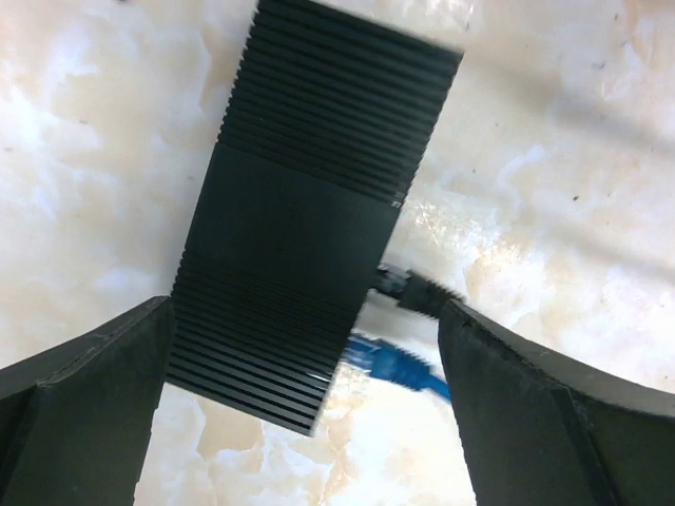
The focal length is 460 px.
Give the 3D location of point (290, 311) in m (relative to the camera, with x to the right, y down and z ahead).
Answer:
(-0.017, 0.020, 0.159)

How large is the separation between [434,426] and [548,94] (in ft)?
0.467

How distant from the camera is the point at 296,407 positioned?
0.547 ft

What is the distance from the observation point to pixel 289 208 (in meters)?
0.152

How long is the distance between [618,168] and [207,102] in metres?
0.159

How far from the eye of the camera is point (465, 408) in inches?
4.93

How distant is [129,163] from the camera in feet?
0.562

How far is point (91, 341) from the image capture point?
0.101m

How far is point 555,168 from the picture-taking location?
180 millimetres

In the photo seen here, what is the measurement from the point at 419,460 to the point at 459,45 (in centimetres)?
17.2

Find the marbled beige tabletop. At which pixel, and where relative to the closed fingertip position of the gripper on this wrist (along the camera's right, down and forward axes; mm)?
[5,158], offset (-119, -57, 19)

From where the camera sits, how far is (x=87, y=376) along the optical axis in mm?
88

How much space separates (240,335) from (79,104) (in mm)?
107

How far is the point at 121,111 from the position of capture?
0.167m

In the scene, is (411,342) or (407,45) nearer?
(407,45)

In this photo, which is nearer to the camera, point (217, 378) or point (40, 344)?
point (217, 378)

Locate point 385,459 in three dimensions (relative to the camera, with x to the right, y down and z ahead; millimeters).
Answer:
(21, 92, 205)

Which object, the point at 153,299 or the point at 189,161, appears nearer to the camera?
the point at 153,299
